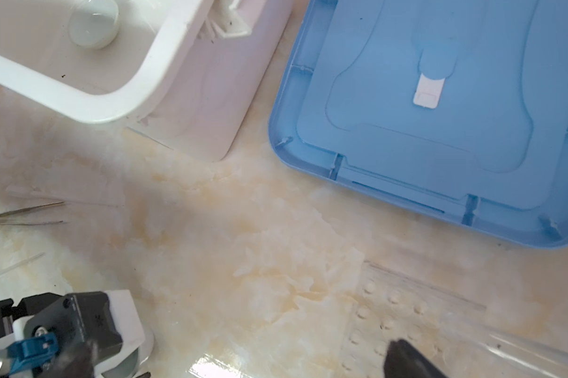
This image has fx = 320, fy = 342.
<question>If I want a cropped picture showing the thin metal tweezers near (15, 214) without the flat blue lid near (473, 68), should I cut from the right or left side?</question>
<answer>right</answer>
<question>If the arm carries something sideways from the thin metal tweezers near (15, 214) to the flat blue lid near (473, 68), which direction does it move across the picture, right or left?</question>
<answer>right</answer>
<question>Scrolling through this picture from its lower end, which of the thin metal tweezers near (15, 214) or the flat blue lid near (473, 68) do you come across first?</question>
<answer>the thin metal tweezers</answer>
